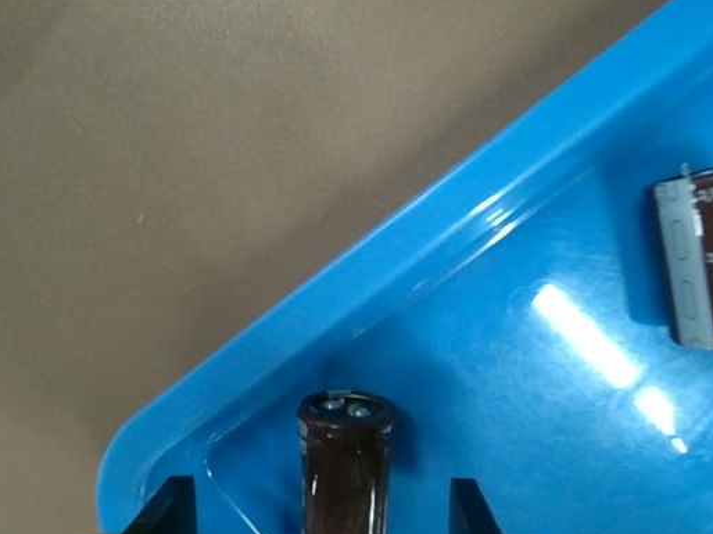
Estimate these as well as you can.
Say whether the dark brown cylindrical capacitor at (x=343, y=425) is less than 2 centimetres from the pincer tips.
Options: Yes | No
No
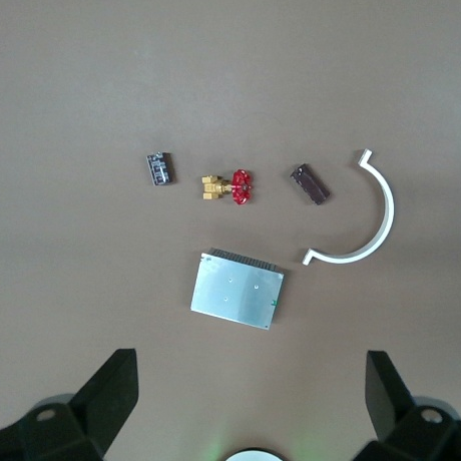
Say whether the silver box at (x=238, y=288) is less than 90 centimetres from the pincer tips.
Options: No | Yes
Yes
